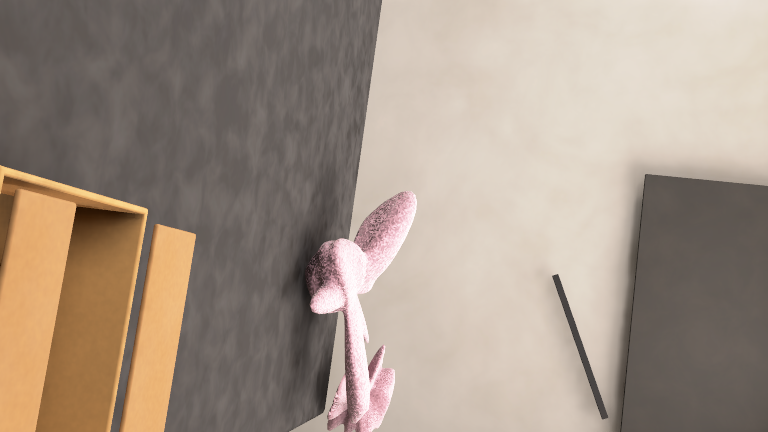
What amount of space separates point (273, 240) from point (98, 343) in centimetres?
59.4

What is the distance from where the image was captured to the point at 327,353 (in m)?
1.538

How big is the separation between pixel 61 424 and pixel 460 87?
6.747 ft

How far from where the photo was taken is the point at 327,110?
4.347ft

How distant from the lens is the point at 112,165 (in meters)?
0.651

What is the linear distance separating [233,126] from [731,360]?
179.5cm

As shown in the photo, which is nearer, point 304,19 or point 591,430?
point 304,19

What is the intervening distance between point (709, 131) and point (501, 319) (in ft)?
2.878

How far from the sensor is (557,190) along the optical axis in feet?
7.656

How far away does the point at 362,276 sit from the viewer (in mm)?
1299

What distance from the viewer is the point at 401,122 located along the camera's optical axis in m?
2.448

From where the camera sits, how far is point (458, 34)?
245.5cm

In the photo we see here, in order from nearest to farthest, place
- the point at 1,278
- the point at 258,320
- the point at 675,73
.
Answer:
the point at 1,278, the point at 258,320, the point at 675,73

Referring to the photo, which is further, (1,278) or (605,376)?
(605,376)

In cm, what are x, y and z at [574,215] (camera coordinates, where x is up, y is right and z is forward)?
(0.2, 60.5, 231.5)

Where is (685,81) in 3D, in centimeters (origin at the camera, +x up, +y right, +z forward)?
(42.7, 95.7, 231.3)

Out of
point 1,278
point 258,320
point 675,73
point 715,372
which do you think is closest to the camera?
point 1,278

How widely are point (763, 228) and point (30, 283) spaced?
7.231ft

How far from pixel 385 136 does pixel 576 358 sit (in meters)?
0.943

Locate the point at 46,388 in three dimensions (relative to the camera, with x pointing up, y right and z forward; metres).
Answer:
(-0.123, -0.241, 0.522)

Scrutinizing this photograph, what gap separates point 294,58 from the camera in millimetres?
1110

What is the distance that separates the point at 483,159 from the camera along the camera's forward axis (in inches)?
93.93

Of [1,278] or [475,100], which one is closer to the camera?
[1,278]
